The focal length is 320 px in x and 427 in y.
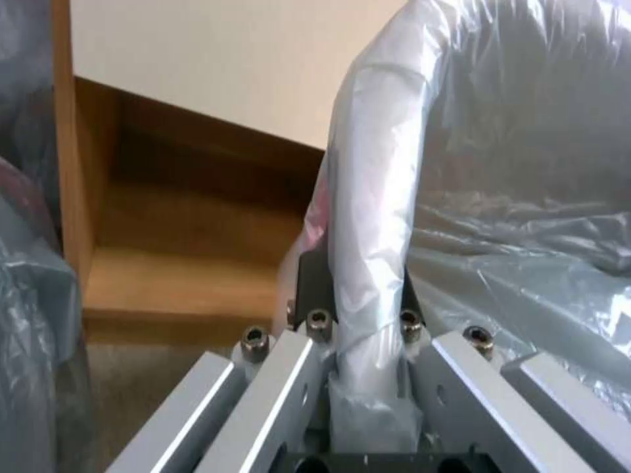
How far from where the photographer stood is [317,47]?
0.832ft

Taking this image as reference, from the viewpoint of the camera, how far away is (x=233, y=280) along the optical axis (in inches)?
17.88

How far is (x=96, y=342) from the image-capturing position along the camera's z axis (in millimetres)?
383

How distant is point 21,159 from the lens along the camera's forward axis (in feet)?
1.22

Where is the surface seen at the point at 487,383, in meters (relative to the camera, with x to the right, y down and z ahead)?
(0.040, 0.026, 0.075)

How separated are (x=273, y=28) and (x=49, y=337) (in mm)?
283

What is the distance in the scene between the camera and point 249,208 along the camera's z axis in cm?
56.4

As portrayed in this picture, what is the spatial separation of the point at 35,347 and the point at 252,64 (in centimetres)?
25.5

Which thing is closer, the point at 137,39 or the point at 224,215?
the point at 137,39

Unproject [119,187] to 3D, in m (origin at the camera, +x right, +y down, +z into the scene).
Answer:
(-0.282, -0.053, 0.464)

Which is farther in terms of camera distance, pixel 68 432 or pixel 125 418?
pixel 125 418

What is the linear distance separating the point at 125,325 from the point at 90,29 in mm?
264

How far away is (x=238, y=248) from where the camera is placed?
19.52 inches

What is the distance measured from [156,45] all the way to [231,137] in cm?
39.8

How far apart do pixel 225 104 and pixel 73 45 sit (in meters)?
0.10

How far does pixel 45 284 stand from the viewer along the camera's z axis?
0.934 ft

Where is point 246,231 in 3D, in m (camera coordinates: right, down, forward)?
(-0.112, -0.006, 0.526)

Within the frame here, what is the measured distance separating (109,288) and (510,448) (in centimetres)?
41.0

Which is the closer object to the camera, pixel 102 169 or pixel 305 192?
pixel 102 169

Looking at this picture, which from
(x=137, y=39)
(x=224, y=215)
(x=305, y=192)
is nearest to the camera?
(x=137, y=39)

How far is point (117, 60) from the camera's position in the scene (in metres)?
0.22

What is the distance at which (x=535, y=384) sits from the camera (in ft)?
0.25

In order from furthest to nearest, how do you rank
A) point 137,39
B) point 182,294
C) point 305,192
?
1. point 305,192
2. point 182,294
3. point 137,39
